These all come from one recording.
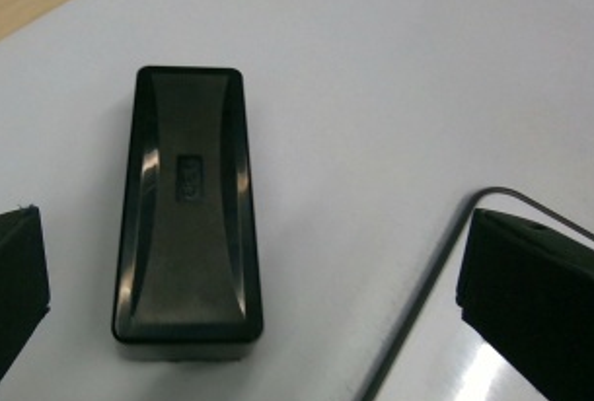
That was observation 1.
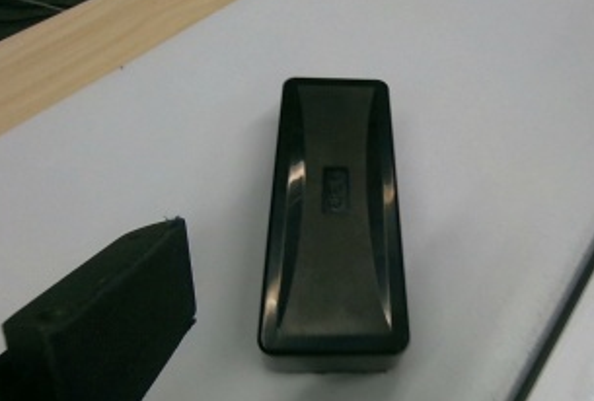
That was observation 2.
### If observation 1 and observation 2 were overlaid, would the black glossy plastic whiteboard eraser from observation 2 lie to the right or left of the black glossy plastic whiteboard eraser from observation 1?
right

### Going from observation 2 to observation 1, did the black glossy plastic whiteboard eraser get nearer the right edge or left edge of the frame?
left edge

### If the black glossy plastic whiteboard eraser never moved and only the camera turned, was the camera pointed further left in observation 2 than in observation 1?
yes

